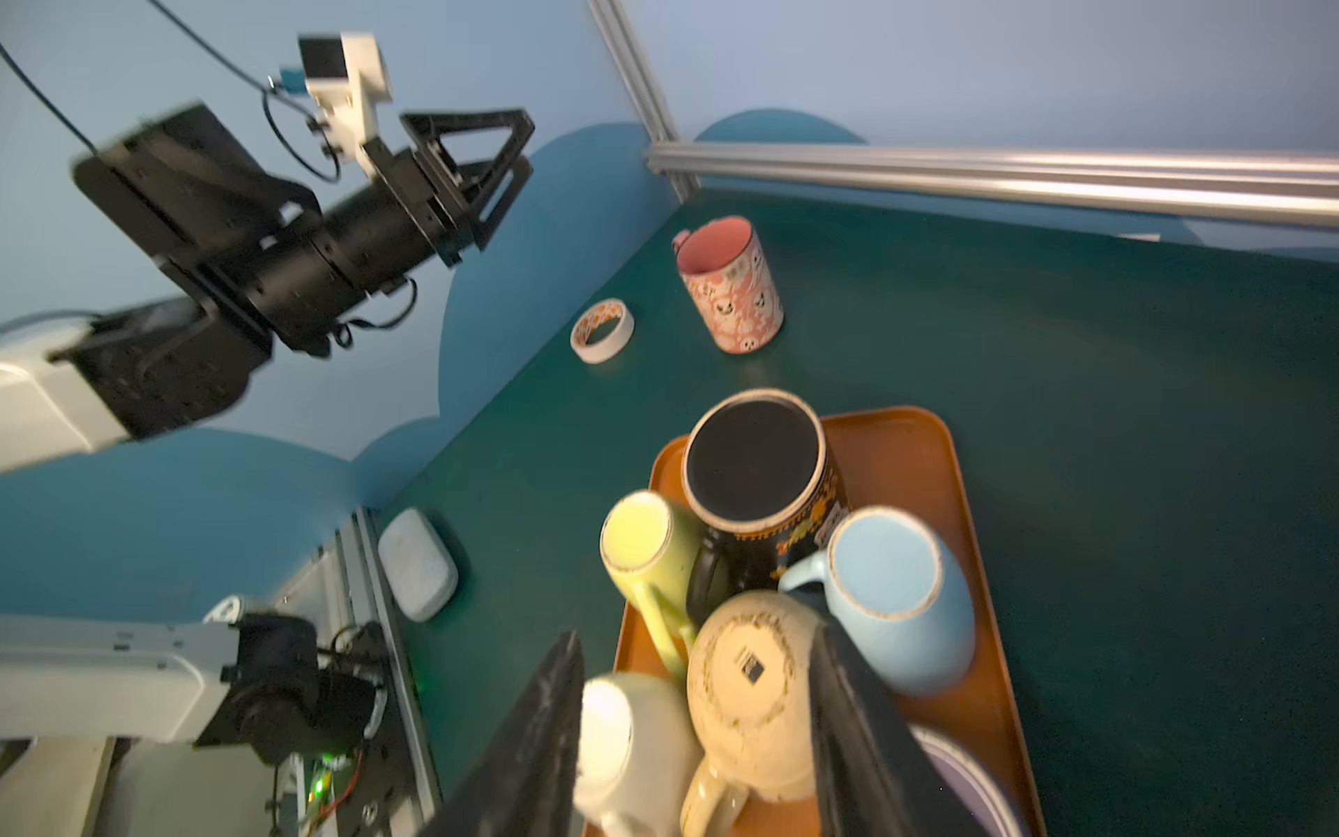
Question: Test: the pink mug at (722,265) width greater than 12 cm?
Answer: no

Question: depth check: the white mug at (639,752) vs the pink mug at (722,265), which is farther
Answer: the pink mug

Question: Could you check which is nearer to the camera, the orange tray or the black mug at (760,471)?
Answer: the black mug

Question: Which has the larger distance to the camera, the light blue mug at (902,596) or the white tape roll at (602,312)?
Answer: the white tape roll

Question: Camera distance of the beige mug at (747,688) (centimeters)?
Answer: approx. 26 cm

